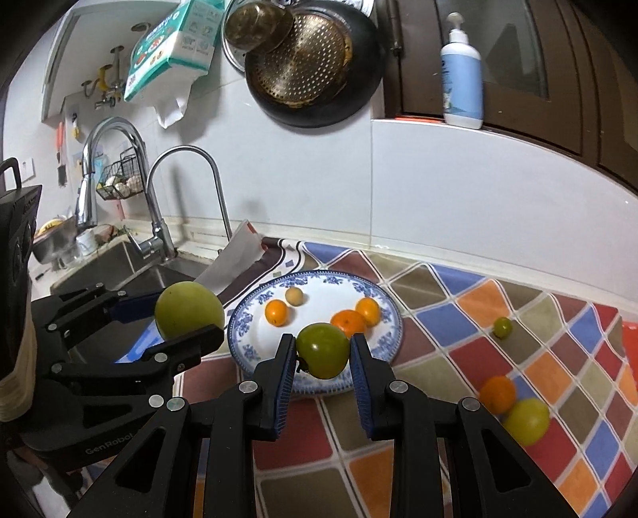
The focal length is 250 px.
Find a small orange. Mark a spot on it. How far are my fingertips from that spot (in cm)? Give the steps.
Where the fingertips would meet: pixel (324, 341), depth ≈ 12.9 cm
Small orange: pixel (349, 320), depth ≈ 26.5 cm
Ahead = object depth - fingertip depth = 26.5 - 12.9 = 13.6 cm
Right of the fingertips ≈ 2.8 cm
Down from the fingertips ≈ 1.5 cm
Straight-line distance = √(ahead² + right² + down²) = √(13.6² + 2.8² + 1.5²) = 14.0 cm
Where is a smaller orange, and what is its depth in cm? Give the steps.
Position in the image: (275, 312)
Edges: (276, 299), (276, 326)
Size in pixels = 326 - 299 = 27 px
Physical size ≈ 3.4 cm
Distance = focal length × physical size / size in pixels = 250 × 3.4 / 27 = 31.5 cm
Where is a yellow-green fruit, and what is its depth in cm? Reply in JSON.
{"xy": [187, 306], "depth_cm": 13.7}
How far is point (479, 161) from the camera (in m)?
0.256
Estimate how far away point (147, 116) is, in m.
0.455
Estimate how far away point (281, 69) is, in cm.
25.3
